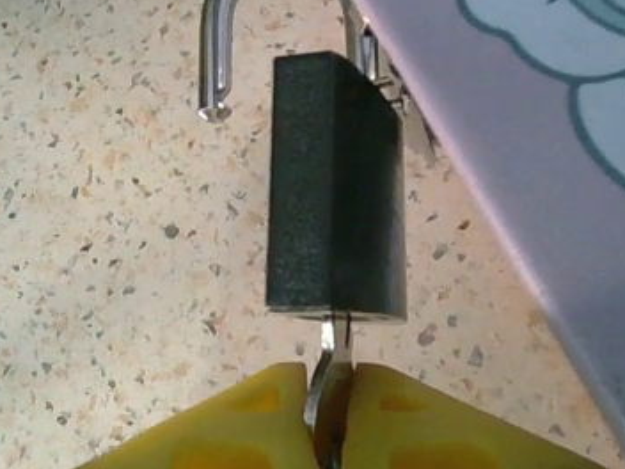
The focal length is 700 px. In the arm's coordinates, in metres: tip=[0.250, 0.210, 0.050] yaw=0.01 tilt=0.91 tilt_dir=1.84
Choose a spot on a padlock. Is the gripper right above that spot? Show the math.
Padlock: pixel (334, 187)
Where the gripper would land: (401, 417)
Error right in the picture ≈ 0.009 m, after correcting for the viewing angle (in raw pixels, the point is left of the landing spot)
Error up in the picture ≈ 0.022 m
Picture right, in the arm's axes = (cos(yaw), sin(yaw)) = (cos(0.01), sin(0.01)) = (1.000, 0.010)
Picture up, in the arm's axes = (-sin(yaw), cos(yaw)) = (-0.010, 1.000)
Move = error right · picture right + error up · picture up = 0.009 · (1.000, 0.010) + 0.022 · (-0.010, 1.000) = (0.009, 0.022) m
Target = tip + move = (0.250, 0.210) + (0.009, 0.022) = (0.259, 0.232) m
Length of the move = √(0.009² + 0.022²) = 0.024 m
Lined up (within 0.02 m)? 0.024 ≥ 0.02, so no
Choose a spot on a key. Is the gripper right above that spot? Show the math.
Key: pixel (329, 377)
Where the gripper would land: (401, 417)
Error right in the picture ≈ 0.004 m
Error up in the picture ≈ 0.003 m
Picture right, in the arm's axes = (cos(yaw), sin(yaw)) = (cos(0.01), sin(0.01)) = (1.000, 0.010)
Picture up, in the arm's axes = (-sin(yaw), cos(yaw)) = (-0.010, 1.000)
Move = error right · picture right + error up · picture up = 0.004 · (1.000, 0.010) + 0.003 · (-0.010, 1.000) = (0.004, 0.003) m
Target = tip + move = (0.250, 0.210) + (0.004, 0.003) = (0.254, 0.213) m
Length of the move = √(0.004² + 0.003²) = 0.005 m
Lined up (within 0.02 m)? 0.005 < 0.02, so yes
